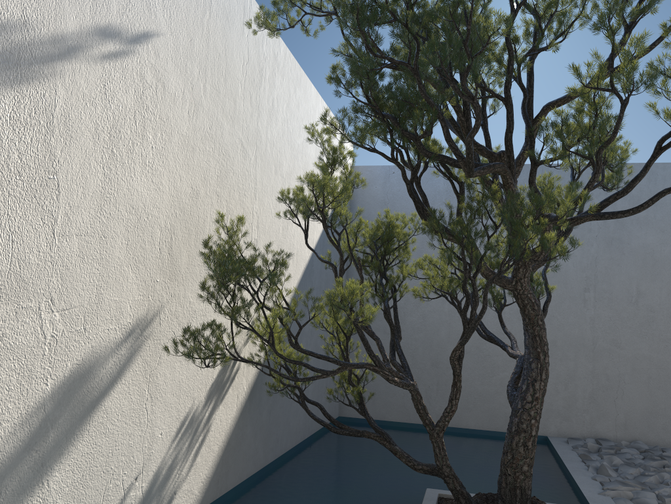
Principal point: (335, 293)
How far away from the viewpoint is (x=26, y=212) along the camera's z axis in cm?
185

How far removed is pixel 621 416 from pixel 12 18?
5786 millimetres

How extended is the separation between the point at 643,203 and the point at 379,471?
2.75 m

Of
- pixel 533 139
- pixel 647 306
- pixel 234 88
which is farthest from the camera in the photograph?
pixel 647 306

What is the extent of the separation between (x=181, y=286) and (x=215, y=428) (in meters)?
0.92

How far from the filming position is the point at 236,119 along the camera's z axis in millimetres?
3384

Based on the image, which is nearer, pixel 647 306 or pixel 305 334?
pixel 305 334

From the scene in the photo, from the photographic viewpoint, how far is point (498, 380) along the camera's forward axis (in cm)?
594

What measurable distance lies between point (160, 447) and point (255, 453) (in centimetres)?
128

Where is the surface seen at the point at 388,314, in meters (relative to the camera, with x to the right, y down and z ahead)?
(0.32, 0.12, 3.52)

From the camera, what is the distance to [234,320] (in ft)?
7.97

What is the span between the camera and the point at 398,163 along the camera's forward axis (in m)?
2.69

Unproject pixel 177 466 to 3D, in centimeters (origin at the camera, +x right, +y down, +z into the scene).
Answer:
(-78, 86, 287)

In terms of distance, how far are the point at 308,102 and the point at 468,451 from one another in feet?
10.8

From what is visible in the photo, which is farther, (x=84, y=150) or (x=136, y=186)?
(x=136, y=186)

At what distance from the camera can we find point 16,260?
1.82 m

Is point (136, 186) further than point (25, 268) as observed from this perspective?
Yes

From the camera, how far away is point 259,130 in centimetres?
373

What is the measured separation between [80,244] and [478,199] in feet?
5.64

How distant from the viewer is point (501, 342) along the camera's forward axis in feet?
11.6

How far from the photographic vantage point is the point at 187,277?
289cm

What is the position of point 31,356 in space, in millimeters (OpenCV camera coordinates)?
(-994, 205, 1898)

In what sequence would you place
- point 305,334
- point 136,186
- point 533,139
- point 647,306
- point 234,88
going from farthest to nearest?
point 647,306, point 305,334, point 234,88, point 533,139, point 136,186
